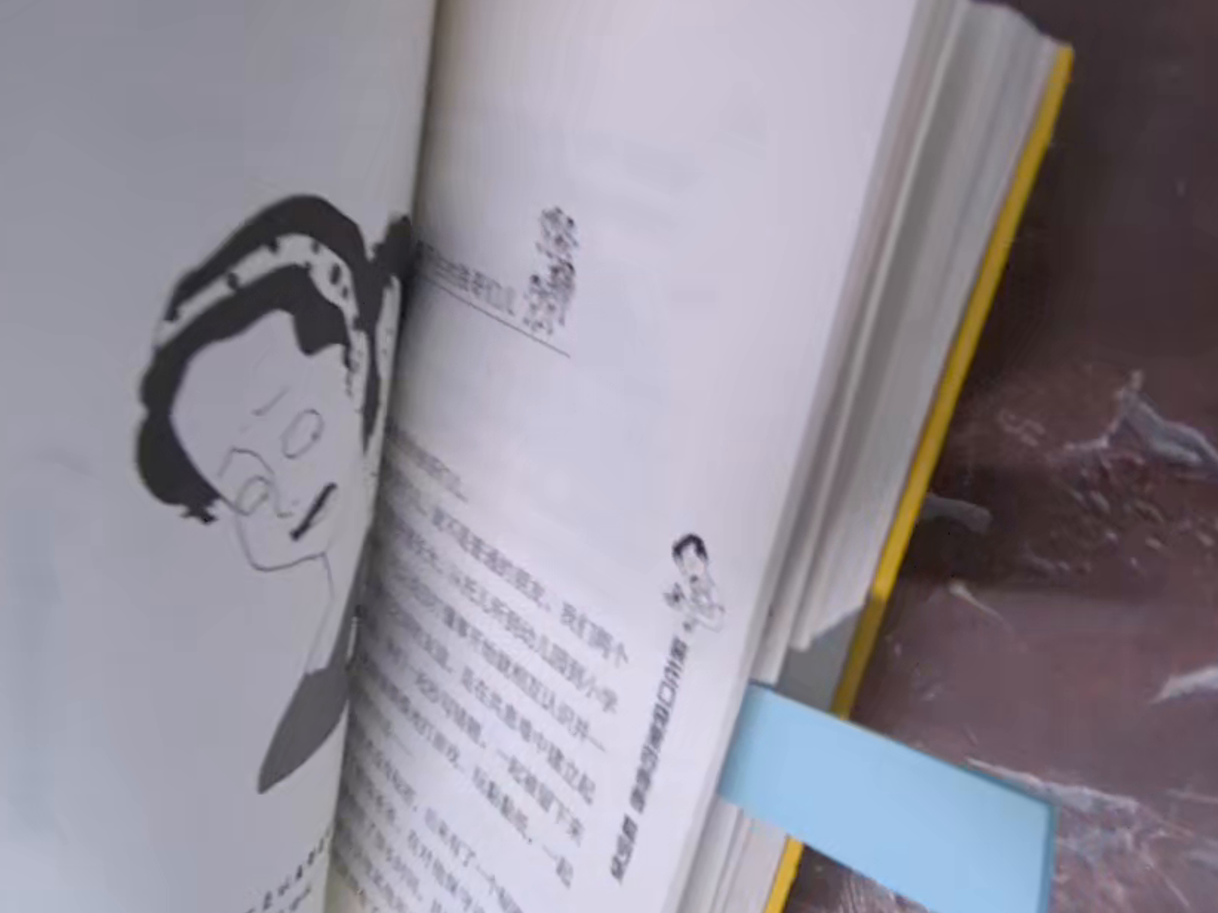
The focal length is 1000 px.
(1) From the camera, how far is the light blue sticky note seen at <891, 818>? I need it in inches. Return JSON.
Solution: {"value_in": 5.5}
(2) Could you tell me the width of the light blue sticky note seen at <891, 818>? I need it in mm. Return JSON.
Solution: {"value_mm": 21}
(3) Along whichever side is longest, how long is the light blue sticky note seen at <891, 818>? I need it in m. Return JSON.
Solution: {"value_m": 0.049}
